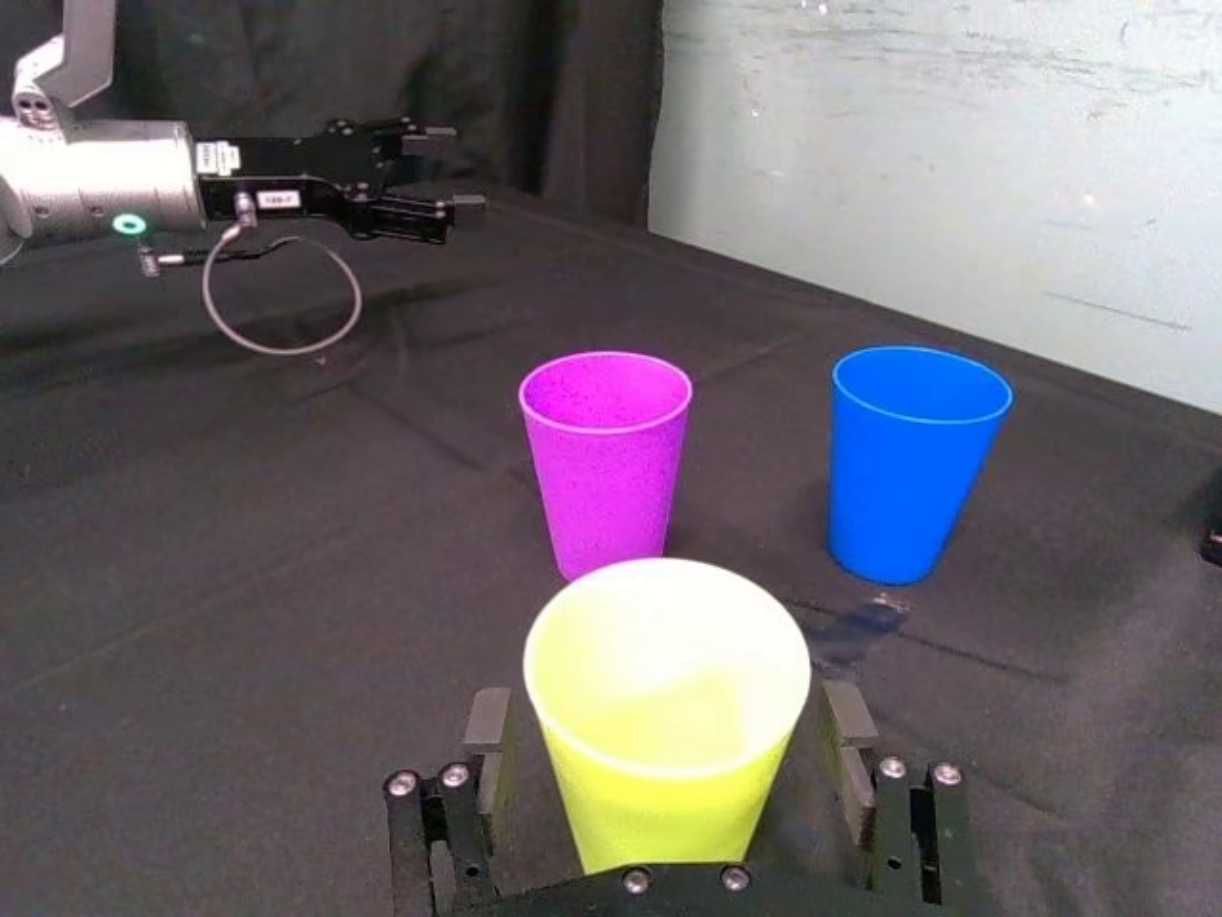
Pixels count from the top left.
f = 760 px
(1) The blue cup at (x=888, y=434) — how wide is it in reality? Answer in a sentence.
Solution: The blue cup at (x=888, y=434) measures 56 millimeters across.
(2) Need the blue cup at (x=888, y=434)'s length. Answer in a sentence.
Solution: Judging from the image, the blue cup at (x=888, y=434) is about 95 millimeters long.
